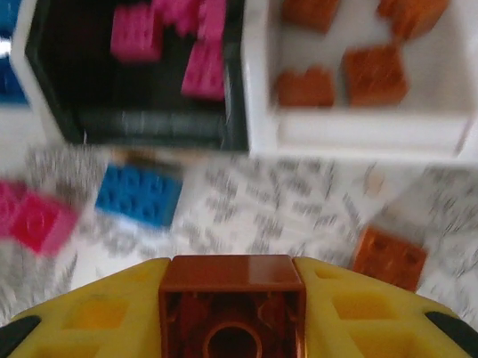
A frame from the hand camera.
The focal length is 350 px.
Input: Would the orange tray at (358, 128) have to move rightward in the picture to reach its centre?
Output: No
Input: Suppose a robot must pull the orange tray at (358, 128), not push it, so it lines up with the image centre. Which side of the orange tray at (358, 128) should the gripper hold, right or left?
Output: Left
